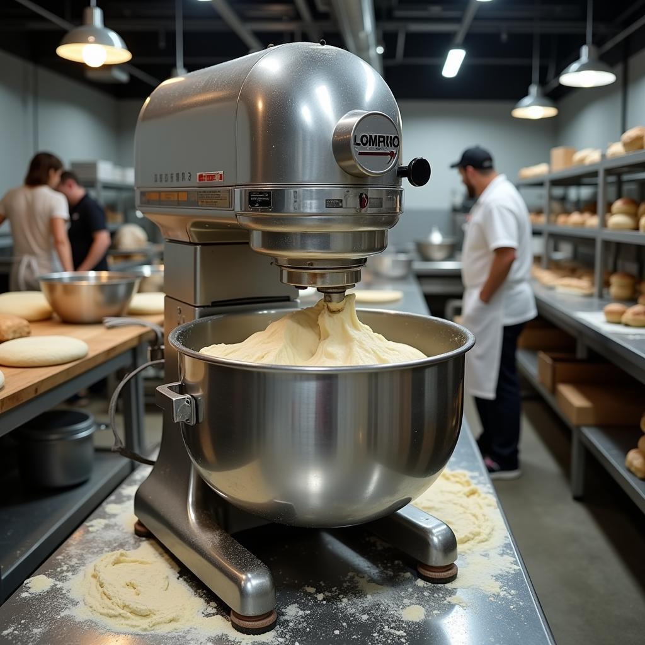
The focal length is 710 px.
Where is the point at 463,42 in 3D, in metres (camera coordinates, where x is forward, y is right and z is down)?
(6.67, 1.33, -2.63)

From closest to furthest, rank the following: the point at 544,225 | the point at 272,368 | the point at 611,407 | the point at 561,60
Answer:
1. the point at 272,368
2. the point at 611,407
3. the point at 544,225
4. the point at 561,60

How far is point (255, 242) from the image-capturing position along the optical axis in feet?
3.28

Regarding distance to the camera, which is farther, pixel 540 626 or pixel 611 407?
pixel 611 407

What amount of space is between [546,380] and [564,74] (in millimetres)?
1947

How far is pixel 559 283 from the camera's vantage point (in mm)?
4578

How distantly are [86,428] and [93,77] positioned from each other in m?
4.02

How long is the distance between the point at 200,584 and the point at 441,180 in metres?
7.06

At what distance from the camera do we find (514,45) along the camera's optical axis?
22.1 feet

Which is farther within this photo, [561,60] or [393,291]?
[561,60]

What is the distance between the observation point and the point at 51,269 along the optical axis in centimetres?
423

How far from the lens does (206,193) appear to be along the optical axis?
40.3 inches

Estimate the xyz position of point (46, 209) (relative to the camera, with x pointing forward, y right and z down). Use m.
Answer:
(4.06, -1.57, -0.65)

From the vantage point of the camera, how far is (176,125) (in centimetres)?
108

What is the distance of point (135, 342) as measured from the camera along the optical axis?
7.91 feet

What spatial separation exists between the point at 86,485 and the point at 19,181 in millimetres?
4331

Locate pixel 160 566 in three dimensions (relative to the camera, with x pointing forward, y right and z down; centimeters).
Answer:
(105, -24, 36)

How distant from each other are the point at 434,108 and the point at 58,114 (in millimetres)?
3781

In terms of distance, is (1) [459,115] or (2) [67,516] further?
(1) [459,115]

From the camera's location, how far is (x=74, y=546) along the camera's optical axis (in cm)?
111

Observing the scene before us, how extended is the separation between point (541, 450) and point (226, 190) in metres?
3.36

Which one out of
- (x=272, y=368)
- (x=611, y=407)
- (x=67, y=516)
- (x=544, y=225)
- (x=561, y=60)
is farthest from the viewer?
(x=561, y=60)

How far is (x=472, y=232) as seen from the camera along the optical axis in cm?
347
